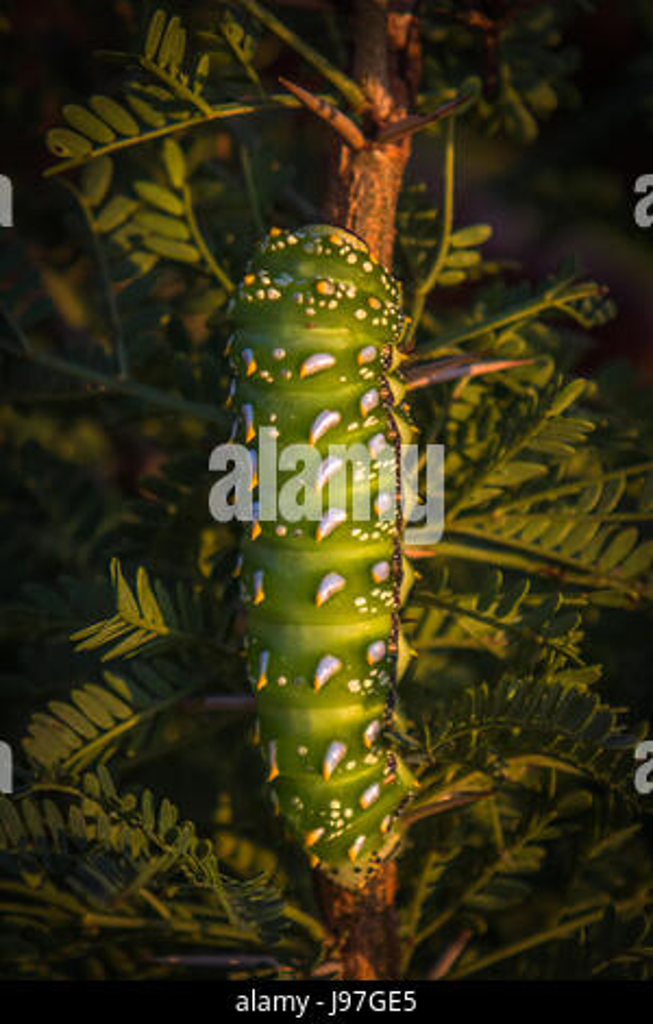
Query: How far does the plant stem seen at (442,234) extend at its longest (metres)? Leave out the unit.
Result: 0.026
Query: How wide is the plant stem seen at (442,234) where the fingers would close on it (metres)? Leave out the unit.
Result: 0.001
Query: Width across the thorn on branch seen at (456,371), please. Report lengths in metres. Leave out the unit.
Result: 0.002
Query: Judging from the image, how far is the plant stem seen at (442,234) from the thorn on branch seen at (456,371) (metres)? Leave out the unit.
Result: 0.017
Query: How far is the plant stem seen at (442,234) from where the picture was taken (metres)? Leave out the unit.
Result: 0.135
